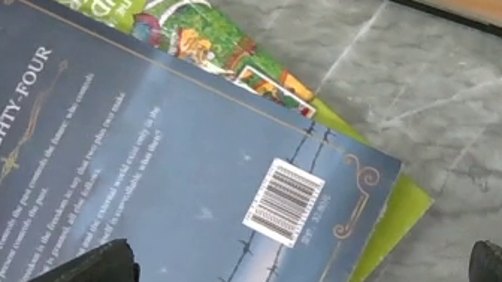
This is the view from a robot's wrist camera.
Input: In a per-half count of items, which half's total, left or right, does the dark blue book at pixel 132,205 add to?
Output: left
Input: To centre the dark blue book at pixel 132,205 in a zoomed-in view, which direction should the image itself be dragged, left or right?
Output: right
